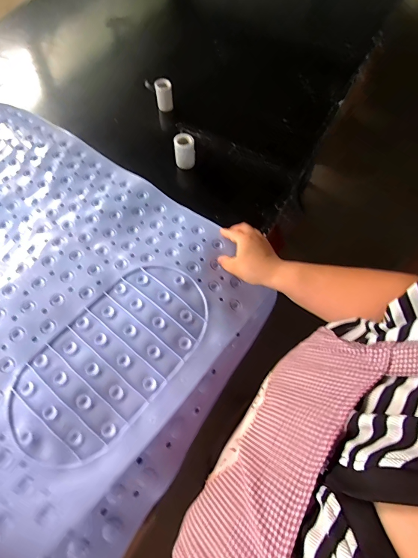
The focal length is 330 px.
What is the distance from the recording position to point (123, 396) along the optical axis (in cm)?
48.0

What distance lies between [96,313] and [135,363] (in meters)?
0.105

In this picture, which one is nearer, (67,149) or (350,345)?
(350,345)

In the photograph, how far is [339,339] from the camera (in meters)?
0.330

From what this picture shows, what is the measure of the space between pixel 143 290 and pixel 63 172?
1.186 feet

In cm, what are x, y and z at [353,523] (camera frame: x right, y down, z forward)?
(8.5, 14.5, 19.6)

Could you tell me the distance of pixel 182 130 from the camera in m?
0.877

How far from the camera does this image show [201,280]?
58.0 centimetres

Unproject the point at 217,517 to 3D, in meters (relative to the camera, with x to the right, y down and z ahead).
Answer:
(0.008, 0.204, 0.283)

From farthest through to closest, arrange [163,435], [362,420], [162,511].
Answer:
[162,511] → [163,435] → [362,420]

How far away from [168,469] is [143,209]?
0.465 meters

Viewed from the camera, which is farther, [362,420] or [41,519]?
[41,519]

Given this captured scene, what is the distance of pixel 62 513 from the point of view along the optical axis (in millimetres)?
403

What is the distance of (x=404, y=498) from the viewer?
0.621 feet

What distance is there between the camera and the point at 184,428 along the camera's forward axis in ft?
1.674

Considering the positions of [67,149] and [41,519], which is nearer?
[41,519]

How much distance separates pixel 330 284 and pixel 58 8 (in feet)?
6.405

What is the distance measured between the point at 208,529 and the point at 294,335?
0.937 metres

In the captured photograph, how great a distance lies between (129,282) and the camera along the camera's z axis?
1.838 feet

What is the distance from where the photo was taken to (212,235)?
63.9 centimetres

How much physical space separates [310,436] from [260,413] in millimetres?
73

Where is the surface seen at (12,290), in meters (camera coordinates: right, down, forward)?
(-0.324, 0.019, 0.546)

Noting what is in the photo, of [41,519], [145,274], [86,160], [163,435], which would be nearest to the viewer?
[41,519]
